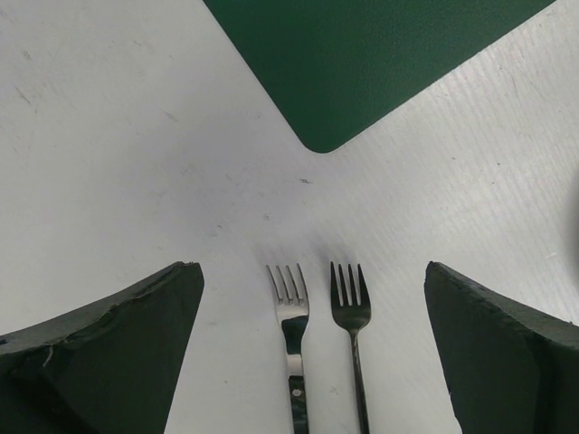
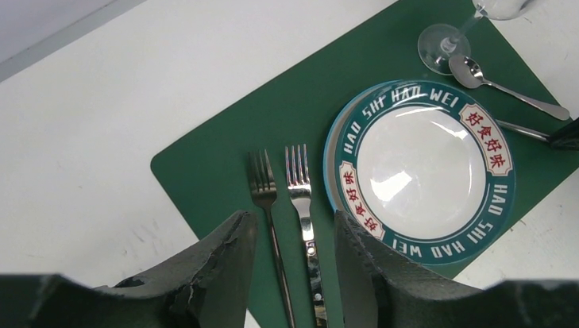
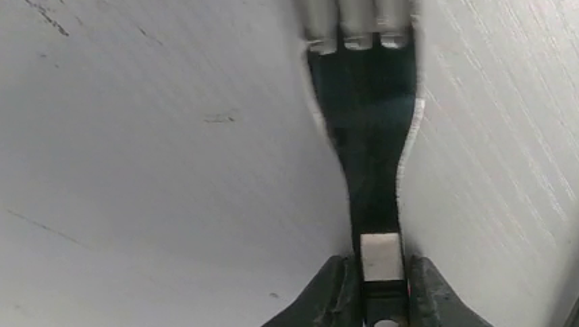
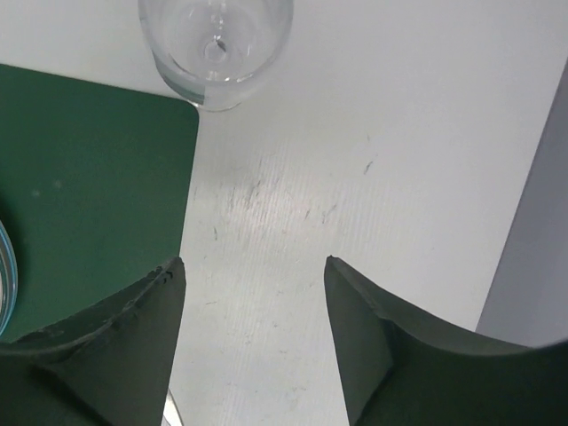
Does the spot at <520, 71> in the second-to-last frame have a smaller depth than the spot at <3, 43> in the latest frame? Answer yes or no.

yes

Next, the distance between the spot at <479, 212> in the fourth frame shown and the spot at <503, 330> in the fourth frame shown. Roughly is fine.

~14 centimetres

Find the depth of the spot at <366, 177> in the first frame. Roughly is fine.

~24 centimetres

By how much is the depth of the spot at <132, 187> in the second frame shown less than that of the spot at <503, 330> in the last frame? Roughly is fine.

7 centimetres

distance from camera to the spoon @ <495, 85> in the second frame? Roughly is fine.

~42 centimetres

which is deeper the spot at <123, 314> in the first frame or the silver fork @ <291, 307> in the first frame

the silver fork @ <291, 307> in the first frame

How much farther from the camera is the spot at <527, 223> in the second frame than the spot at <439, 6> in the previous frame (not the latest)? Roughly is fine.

28 centimetres

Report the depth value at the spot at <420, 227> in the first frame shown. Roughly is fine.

~24 centimetres

